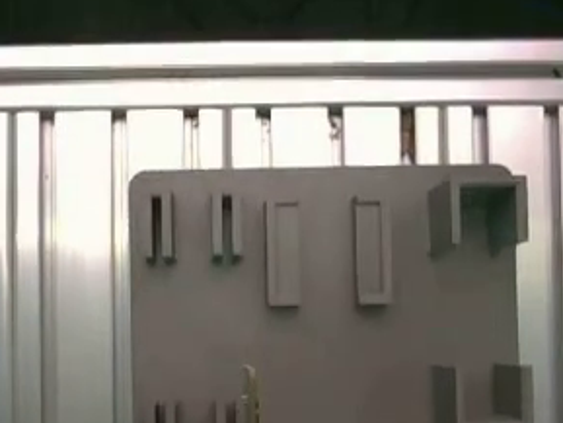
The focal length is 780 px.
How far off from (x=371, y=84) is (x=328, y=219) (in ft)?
0.26

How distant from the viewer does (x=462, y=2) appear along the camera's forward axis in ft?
4.42

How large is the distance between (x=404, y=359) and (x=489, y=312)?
0.173ft

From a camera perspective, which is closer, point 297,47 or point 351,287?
point 351,287

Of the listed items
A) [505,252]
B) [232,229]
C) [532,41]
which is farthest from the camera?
[532,41]

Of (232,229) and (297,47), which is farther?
(297,47)

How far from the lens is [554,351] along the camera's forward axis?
431 mm

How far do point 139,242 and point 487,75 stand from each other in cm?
21.7

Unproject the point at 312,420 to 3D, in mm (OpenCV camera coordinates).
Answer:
(17, 111, 406)

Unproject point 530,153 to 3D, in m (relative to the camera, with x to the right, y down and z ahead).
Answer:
(0.136, -0.030, 0.447)

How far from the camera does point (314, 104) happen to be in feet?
1.46

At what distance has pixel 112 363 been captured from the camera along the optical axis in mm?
408

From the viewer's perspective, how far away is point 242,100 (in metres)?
0.44

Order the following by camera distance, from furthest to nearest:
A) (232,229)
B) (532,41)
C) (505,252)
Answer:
1. (532,41)
2. (505,252)
3. (232,229)

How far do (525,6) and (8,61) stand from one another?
110.2cm

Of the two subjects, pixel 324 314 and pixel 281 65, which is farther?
pixel 281 65

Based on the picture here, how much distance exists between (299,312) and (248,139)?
0.327 ft

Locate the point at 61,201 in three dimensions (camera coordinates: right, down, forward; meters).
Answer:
(-0.121, -0.005, 0.421)

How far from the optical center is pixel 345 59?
1.466ft

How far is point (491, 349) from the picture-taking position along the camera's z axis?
1.376ft

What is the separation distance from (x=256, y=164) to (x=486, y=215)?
0.13 metres

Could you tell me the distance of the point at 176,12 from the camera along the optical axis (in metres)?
1.31

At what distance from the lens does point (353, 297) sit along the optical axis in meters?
0.42
